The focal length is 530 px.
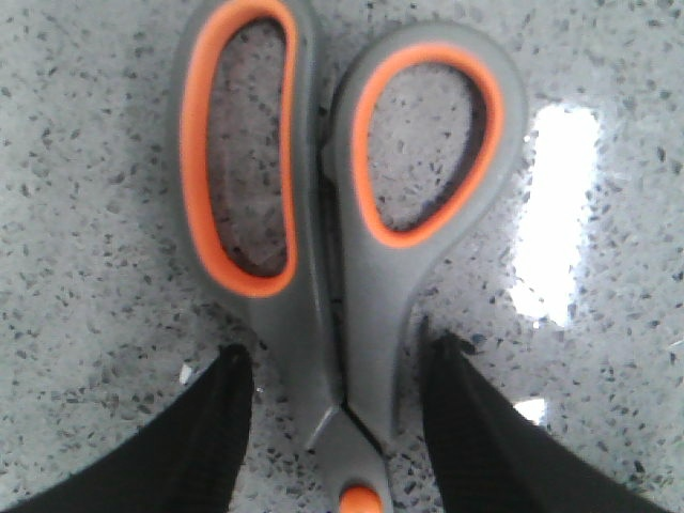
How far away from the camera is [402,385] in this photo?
129mm

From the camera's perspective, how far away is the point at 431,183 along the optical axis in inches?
4.84

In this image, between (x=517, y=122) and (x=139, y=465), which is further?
(x=517, y=122)

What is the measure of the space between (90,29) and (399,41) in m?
0.075

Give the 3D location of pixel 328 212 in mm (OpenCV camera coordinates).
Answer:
(-3, -5, 121)

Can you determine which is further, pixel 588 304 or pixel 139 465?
pixel 588 304

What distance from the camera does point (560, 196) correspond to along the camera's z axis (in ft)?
0.391

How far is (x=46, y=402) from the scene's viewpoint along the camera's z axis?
14.0cm

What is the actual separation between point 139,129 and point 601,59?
0.107 meters

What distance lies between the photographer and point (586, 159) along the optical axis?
0.118 meters

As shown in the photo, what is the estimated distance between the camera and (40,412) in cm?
14.0

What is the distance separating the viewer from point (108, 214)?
0.435ft

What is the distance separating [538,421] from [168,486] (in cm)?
9.1

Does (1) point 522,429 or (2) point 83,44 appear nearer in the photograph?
(1) point 522,429

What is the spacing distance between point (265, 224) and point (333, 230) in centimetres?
1.9

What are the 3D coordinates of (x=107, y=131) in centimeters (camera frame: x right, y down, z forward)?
(-5.8, -2.5, 13.0)

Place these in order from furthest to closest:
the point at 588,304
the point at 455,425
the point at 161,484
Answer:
the point at 588,304 > the point at 455,425 > the point at 161,484

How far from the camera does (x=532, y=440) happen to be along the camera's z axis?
0.079m

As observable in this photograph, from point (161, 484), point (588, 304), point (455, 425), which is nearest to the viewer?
point (161, 484)

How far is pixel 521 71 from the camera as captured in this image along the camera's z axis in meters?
0.117

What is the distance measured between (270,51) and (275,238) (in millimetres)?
44

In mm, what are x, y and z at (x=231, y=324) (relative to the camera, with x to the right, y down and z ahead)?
(-28, 22, 133)

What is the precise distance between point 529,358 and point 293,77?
0.274 feet
